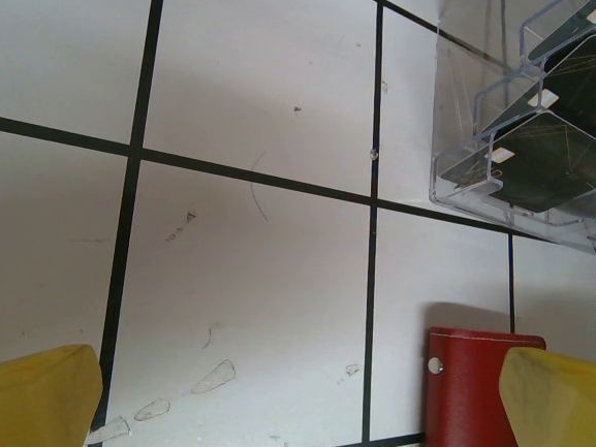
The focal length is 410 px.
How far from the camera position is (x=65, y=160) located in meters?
0.12

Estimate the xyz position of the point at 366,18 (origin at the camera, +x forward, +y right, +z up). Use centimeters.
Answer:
(18.9, 3.2, 9.6)

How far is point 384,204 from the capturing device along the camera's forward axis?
18.3 centimetres

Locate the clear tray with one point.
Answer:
(462, 180)

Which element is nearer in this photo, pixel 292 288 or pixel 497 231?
pixel 292 288

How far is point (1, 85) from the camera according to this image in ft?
0.37

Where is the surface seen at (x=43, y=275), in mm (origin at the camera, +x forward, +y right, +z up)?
(114, -72, -15)

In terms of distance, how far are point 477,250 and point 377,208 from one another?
0.07 metres

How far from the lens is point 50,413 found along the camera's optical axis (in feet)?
0.25

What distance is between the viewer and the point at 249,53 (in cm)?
15.6

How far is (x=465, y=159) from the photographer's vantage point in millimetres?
188

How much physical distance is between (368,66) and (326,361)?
13.0 cm

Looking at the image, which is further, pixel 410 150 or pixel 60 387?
pixel 410 150

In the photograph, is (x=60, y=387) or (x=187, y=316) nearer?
(x=60, y=387)

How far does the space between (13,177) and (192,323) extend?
0.222 ft

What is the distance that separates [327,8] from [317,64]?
29 millimetres

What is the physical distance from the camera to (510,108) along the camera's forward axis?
0.17m

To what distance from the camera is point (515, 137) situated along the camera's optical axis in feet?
0.57
